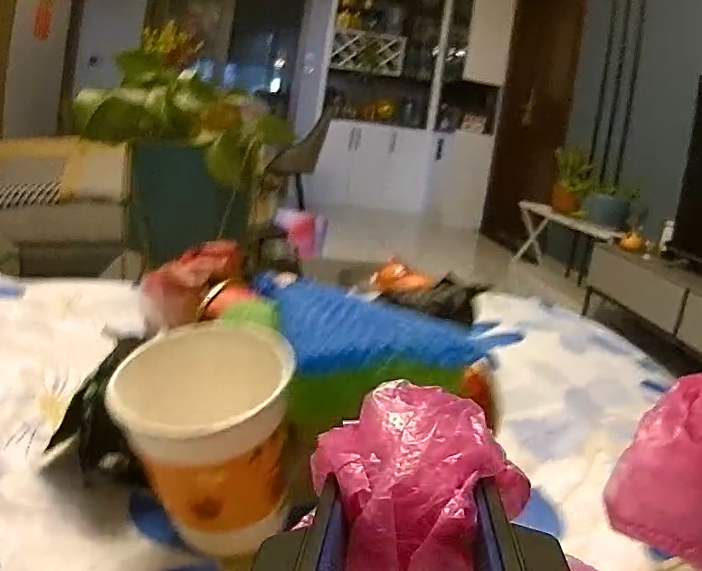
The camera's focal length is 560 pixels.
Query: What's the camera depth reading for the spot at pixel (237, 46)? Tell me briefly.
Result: Close to 4.73 m.
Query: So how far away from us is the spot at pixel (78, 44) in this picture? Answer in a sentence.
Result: The camera is 4.35 m from the spot at pixel (78, 44).
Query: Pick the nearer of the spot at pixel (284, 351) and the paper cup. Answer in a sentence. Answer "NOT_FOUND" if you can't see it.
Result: The paper cup is in front.
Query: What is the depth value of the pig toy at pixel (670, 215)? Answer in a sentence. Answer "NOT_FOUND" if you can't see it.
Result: NOT_FOUND
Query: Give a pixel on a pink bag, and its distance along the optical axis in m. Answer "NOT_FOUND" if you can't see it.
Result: (416, 485), 0.10 m
